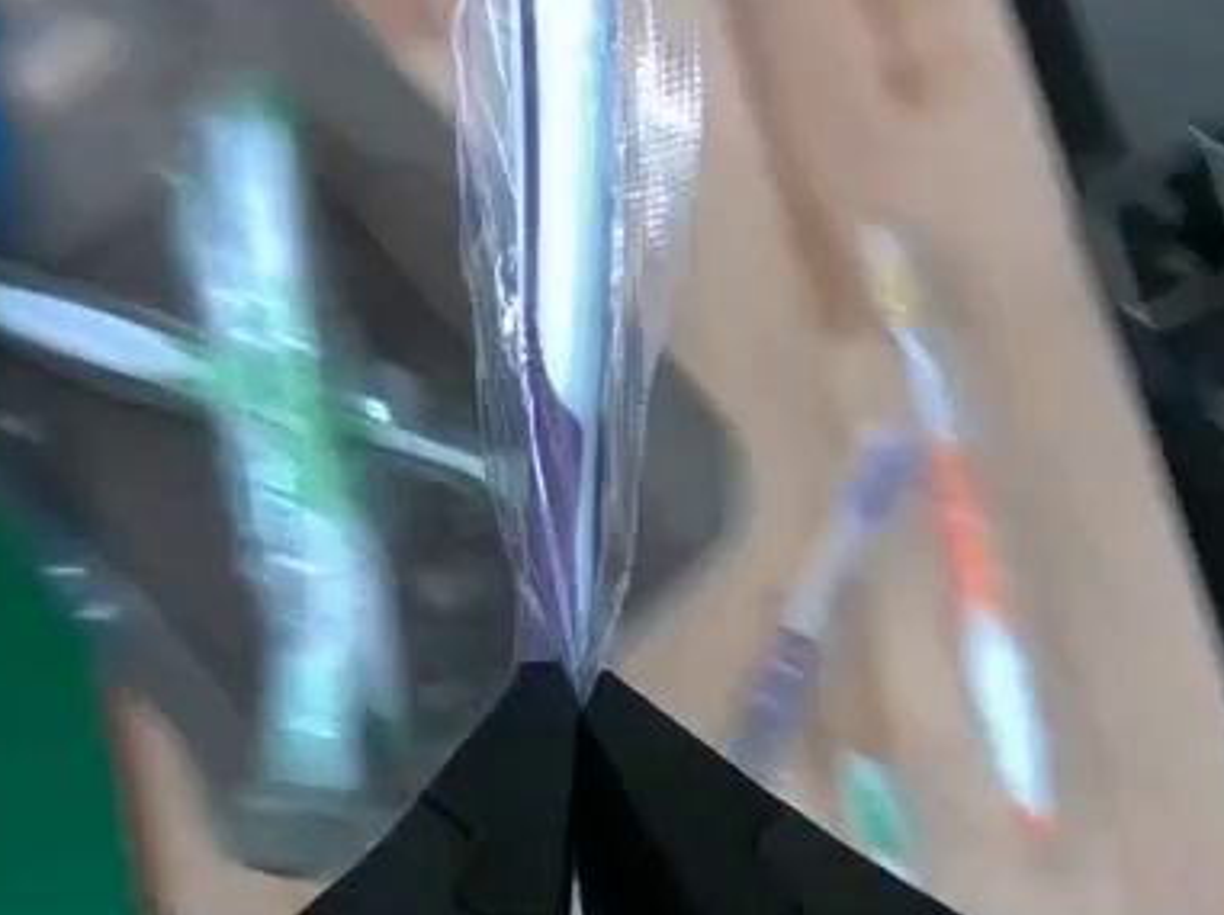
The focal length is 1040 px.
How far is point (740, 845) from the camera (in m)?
0.07
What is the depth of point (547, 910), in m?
0.06
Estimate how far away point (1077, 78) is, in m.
0.34
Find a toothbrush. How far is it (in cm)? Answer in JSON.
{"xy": [994, 656], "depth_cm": 30.6}
